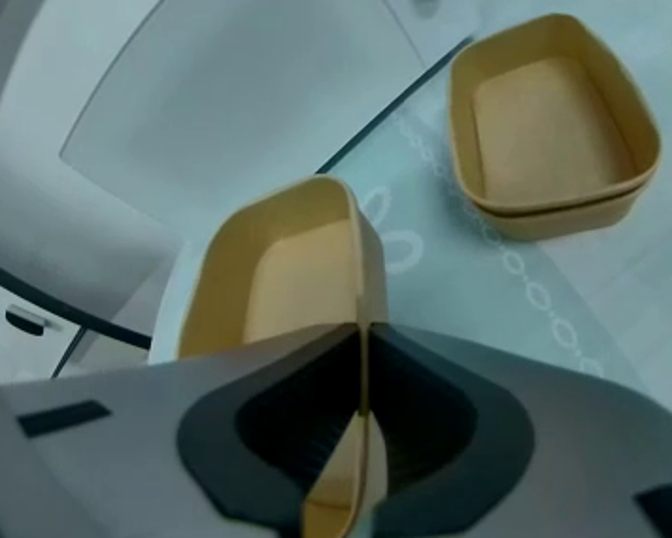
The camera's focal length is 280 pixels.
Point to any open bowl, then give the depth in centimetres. x=272, y=278, 19.2 cm
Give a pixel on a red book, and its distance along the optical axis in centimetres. no red book in this image
